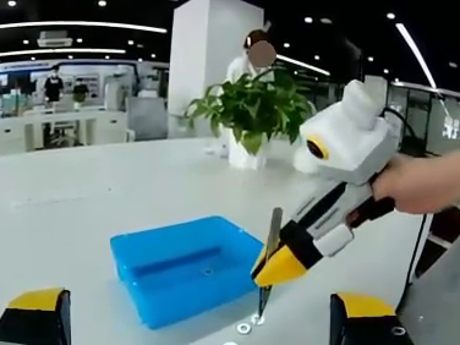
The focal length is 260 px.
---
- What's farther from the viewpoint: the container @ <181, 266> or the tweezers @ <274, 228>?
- The container
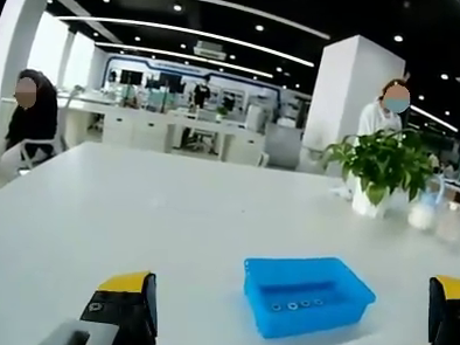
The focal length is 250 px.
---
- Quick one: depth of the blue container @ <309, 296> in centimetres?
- 35.1 cm
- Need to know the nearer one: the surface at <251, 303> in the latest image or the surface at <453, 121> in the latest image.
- The surface at <251, 303> in the latest image
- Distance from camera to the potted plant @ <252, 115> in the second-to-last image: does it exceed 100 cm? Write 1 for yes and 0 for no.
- 0
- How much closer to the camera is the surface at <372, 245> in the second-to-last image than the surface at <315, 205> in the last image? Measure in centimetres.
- 38.3 cm
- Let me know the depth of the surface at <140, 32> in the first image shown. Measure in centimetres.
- 422.3 cm
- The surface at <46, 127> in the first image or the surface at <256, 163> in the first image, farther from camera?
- The surface at <46, 127> in the first image
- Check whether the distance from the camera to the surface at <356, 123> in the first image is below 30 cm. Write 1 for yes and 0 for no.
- 1
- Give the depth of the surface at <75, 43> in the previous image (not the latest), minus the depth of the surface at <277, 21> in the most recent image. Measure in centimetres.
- 54.1 cm
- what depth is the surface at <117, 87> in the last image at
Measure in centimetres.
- 469.2 cm
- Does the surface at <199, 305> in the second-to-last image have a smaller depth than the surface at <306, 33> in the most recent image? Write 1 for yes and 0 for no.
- 1
